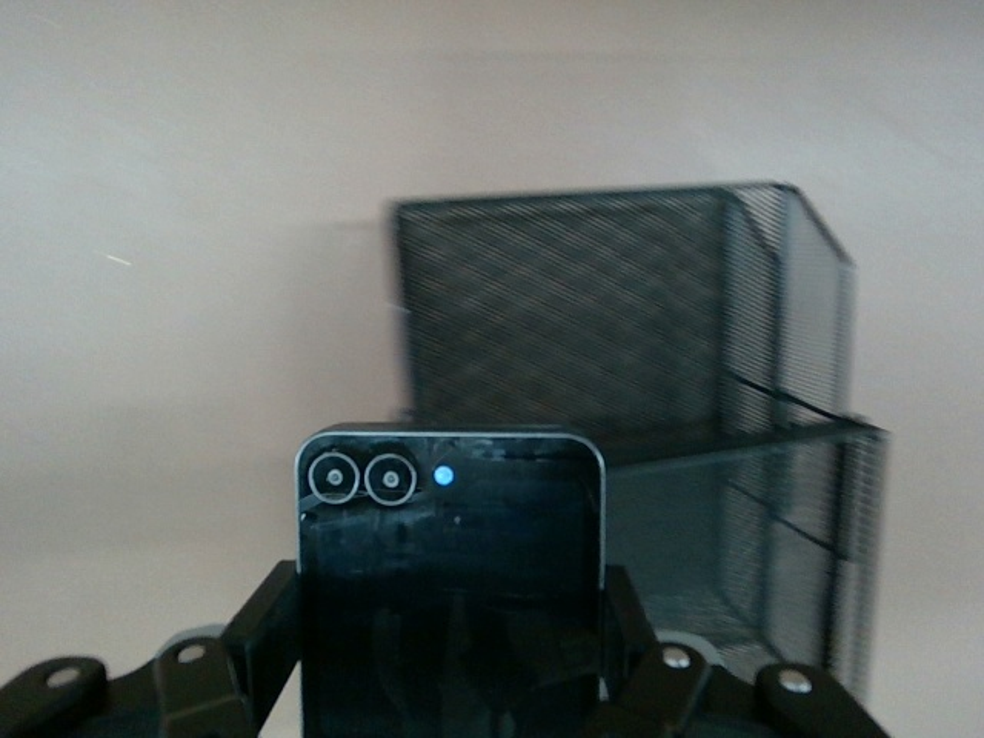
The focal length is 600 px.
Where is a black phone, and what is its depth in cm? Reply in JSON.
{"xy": [452, 568], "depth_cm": 14.2}
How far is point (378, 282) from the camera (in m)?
0.395
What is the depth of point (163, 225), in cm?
36.4
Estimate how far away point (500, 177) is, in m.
0.396
